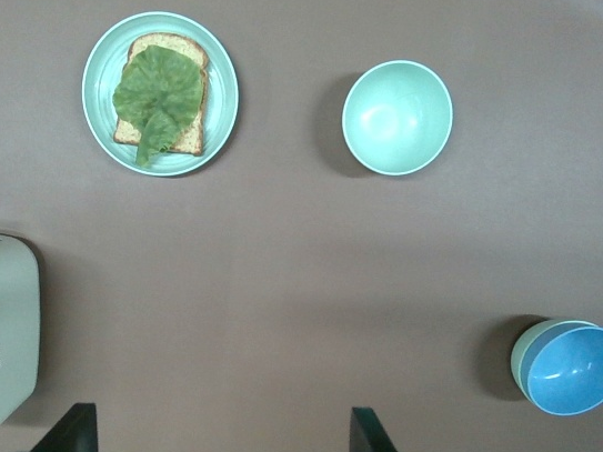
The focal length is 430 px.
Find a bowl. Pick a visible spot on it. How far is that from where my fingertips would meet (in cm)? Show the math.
Where the fingertips would meet: at (224, 430), depth: about 16.4 cm
Bowl: at (397, 118), depth: about 56.4 cm
Forward = object depth - fingertip depth = 56.4 - 16.4 = 40.0 cm
Right of the fingertips: about 20.2 cm
Down from the fingertips: about -25.9 cm
Distance = sqrt(forward^2 + right^2 + down^2) = sqrt(40.0^2 + 20.2^2 + (-25.9)^2) = 51.8 cm
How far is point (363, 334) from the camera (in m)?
0.630
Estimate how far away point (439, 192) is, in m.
0.593
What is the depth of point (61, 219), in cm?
59.9
